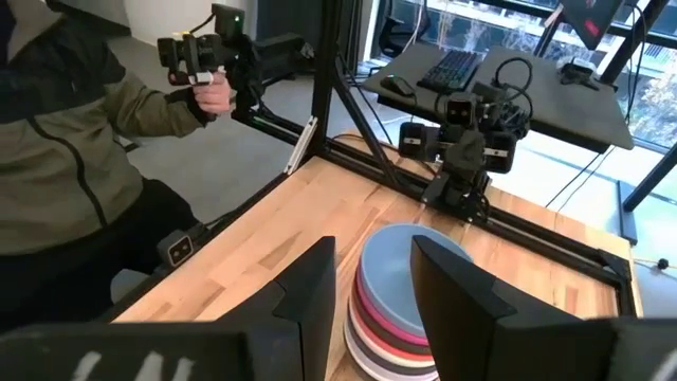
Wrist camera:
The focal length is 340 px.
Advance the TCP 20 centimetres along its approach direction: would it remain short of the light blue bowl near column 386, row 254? yes
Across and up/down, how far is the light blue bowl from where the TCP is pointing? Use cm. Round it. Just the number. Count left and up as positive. (-4, -16)
